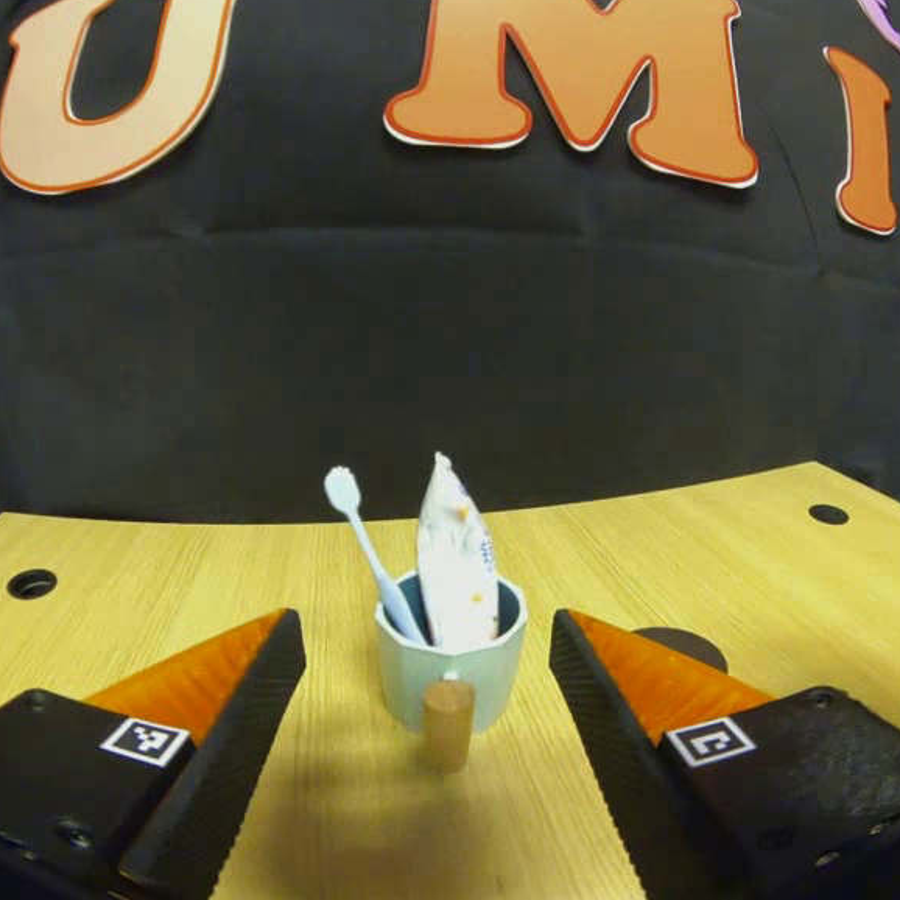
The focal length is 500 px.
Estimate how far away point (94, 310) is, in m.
0.40
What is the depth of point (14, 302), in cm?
38.2
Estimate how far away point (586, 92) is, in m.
0.34
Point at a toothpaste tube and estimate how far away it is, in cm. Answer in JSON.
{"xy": [455, 566], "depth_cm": 22.2}
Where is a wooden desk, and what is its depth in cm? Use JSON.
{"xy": [172, 576], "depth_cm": 40.7}
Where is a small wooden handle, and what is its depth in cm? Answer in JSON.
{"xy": [447, 723], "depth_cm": 17.4}
